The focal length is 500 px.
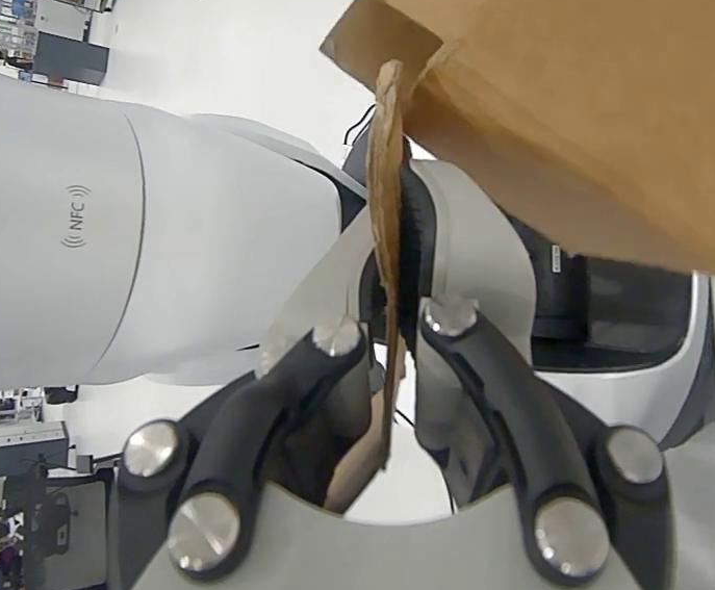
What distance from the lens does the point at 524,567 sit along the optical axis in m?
0.062

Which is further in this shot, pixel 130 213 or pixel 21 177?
pixel 130 213

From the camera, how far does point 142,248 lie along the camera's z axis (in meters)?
0.332

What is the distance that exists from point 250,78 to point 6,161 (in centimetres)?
226.2

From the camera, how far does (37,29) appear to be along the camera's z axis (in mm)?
3923

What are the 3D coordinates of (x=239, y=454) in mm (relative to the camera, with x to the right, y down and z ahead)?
(-15, 22, 74)

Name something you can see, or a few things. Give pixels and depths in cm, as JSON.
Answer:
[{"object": "carton", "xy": [639, 13], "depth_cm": 8.6}]

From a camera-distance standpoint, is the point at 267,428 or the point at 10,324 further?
the point at 10,324

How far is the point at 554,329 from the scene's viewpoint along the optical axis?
2.397ft

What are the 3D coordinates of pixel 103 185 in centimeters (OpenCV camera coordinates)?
(-16.0, -6.8, 31.6)

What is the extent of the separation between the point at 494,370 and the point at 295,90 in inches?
83.64

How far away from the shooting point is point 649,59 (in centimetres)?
8.6

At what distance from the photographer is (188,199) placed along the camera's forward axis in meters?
0.352

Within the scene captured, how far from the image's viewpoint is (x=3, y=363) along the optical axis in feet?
1.061

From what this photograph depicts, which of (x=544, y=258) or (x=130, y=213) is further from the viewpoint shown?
(x=544, y=258)

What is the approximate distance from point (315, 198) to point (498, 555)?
39.2 cm

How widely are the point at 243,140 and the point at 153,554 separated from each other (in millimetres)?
376

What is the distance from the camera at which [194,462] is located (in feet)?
0.250
